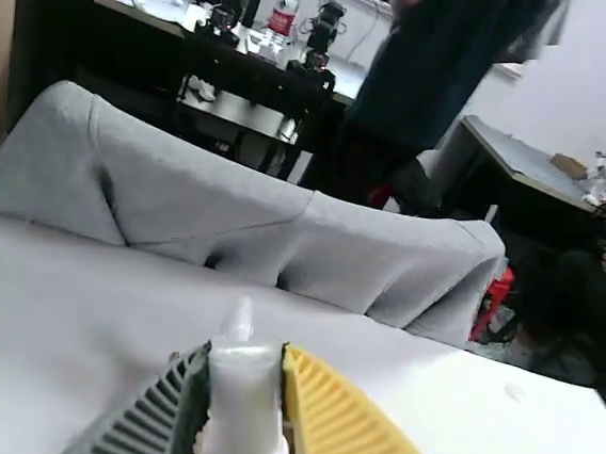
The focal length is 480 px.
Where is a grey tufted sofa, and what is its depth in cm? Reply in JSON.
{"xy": [244, 236], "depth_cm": 47.8}
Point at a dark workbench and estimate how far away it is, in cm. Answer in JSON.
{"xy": [234, 75], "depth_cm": 124.5}
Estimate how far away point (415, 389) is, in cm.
52.2
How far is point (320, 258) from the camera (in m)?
0.49
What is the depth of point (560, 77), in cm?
215.6
